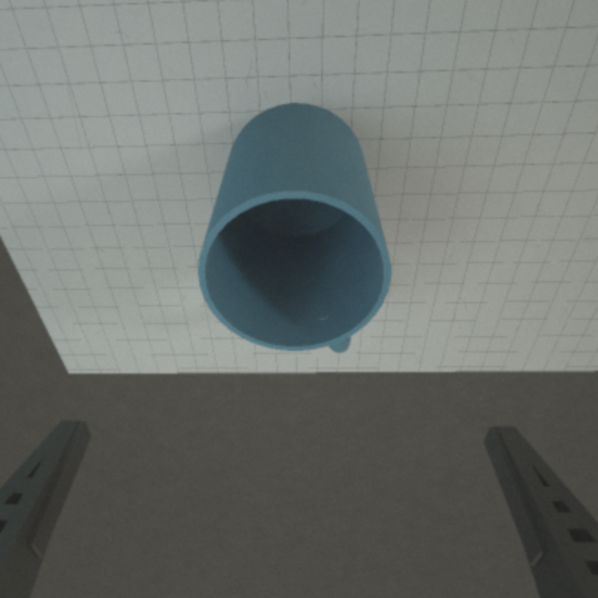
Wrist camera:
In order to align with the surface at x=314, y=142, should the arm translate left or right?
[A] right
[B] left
[A]
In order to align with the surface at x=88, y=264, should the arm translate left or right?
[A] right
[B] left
[B]
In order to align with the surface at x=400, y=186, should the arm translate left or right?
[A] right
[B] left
[A]
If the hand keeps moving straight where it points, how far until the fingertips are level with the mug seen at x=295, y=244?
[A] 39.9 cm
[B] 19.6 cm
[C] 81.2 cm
[B]
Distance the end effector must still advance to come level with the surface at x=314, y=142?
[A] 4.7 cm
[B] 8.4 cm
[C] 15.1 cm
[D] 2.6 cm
[C]
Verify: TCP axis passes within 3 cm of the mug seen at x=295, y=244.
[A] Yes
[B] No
[B]
